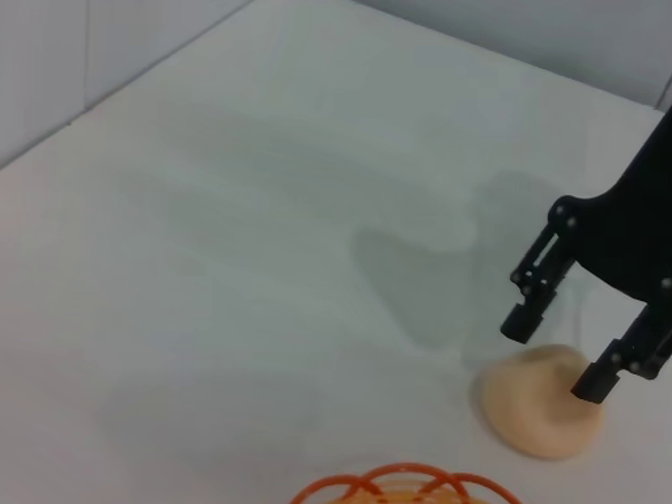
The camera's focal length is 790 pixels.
For the log: distance between the spot @ (540, 399) and pixel (28, 330)? Give it in metres. Tell me briefly.
Close to 0.256 metres.
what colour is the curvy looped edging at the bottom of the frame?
It's orange.
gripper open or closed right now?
Open, fingers apart
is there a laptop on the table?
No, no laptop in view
